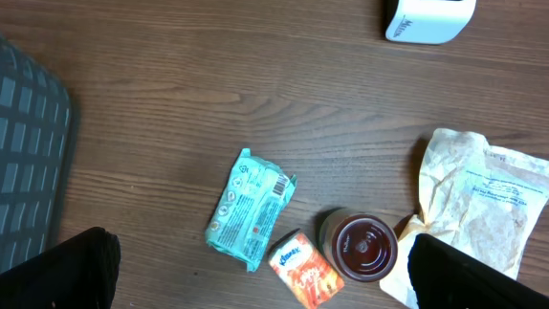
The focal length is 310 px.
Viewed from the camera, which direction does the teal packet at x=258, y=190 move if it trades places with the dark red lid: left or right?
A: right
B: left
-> A
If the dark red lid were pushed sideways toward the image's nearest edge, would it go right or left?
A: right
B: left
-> A
